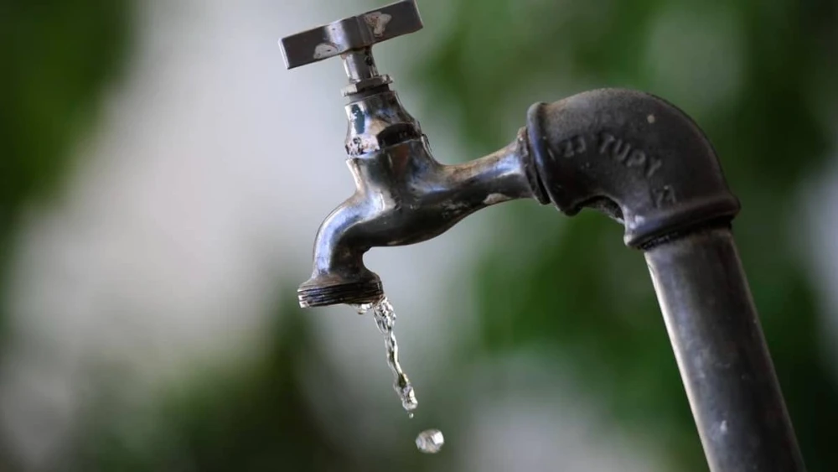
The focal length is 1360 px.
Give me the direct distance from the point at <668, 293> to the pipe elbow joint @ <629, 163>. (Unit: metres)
0.04 m.
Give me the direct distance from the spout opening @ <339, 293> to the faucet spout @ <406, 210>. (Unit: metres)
0.03 m.
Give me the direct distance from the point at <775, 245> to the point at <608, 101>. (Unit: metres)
0.23 m.
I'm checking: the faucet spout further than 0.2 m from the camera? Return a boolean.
True
